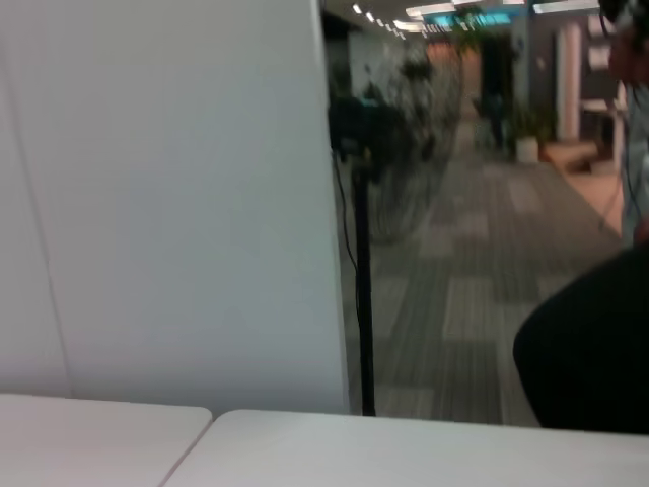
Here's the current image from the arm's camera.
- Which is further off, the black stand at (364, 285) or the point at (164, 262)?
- The black stand at (364, 285)
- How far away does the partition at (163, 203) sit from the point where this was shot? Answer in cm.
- 77 centimeters
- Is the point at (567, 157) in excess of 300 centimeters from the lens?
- Yes
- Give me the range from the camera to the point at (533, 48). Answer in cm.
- 543 centimeters
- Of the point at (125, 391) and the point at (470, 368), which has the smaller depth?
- The point at (125, 391)
